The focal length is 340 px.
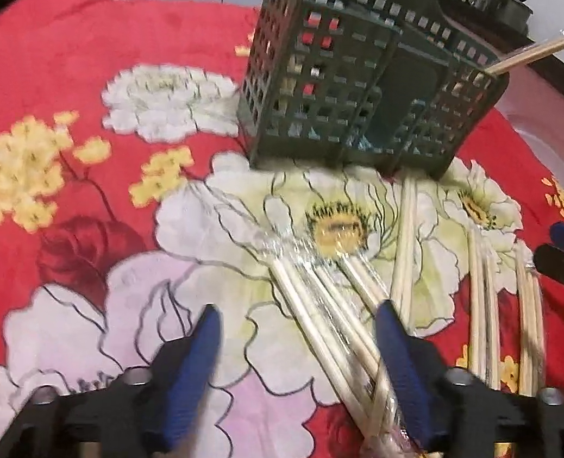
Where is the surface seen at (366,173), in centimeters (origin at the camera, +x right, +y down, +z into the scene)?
(6.0, -4.0, 23.1)

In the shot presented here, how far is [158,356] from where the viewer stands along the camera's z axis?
0.087 meters

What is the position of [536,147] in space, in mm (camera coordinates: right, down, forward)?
(436, -142, 441)

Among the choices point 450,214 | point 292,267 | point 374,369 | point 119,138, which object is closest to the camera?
point 374,369

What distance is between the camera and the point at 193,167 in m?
0.186

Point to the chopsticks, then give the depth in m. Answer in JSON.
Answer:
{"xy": [306, 315], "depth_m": 0.143}

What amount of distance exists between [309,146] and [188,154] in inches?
3.06

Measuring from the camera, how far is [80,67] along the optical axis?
0.225 metres

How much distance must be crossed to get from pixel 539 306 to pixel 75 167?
0.323 m

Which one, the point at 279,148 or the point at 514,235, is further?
the point at 514,235

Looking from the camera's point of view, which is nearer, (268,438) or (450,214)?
(268,438)

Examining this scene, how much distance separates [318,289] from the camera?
6.12 inches

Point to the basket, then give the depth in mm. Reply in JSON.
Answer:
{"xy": [364, 77], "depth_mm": 179}

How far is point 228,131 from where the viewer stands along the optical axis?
21.8cm

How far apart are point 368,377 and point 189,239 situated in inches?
4.00

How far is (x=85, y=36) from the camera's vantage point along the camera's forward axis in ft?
0.884

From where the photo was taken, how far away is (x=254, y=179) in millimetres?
189

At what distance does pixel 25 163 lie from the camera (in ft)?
0.502

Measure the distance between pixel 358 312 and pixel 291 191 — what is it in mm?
77
